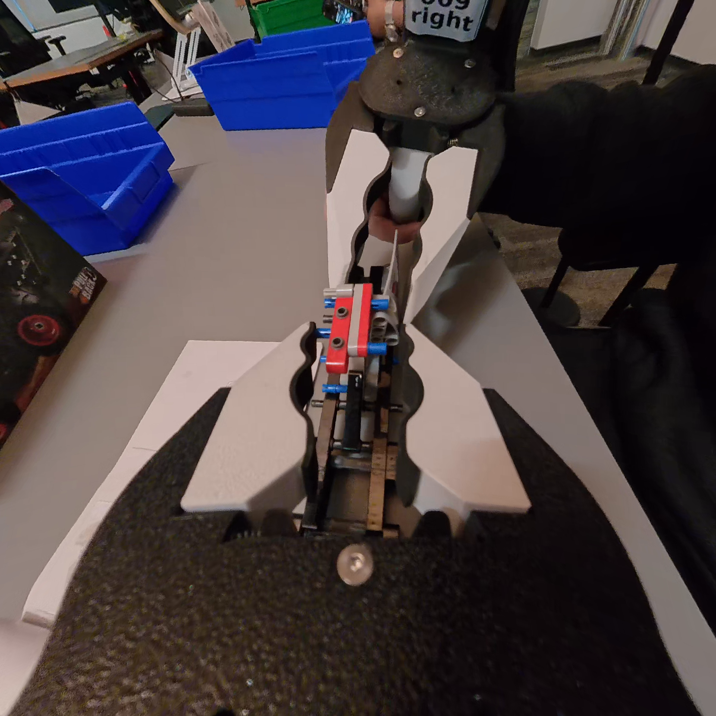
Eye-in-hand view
Pixel (x=592, y=299): less than 76 cm from camera?

No

Depth reading at pixel (x=430, y=282)?

15.5 cm

In terms of distance to the camera, which is greater: pixel (x=2, y=664) or pixel (x=413, y=493)?

Pixel (x=2, y=664)

Estimate how far from the lens pixel (x=134, y=430) is.

22.5 cm

In three-dimensional space, how far apart are pixel (x=435, y=652) and pixel (x=2, y=664)?

21.0 cm

is pixel (x=435, y=652) further away than 7 cm from cam

No

Tell me how far into the scene pixel (x=613, y=196) sits, measured from the camera.

24.7 cm

Distance of pixel (x=613, y=196) relative to pixel (x=413, y=493)?

31.1 cm

